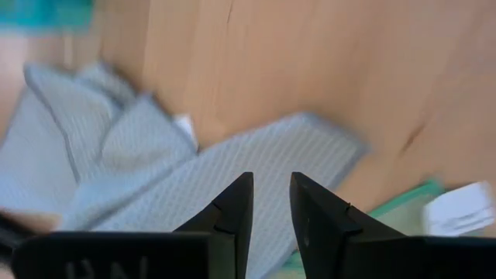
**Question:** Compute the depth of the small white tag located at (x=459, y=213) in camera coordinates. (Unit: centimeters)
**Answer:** It's 18.9 cm away.

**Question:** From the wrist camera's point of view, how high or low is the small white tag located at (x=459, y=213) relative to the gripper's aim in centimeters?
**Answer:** That's 6.1 cm down, gripper frame.

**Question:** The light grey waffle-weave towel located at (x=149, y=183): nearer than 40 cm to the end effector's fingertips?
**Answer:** Yes

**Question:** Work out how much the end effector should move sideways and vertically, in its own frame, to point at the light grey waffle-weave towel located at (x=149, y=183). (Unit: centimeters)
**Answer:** You'd move 10.8 cm left and 6.4 cm down.

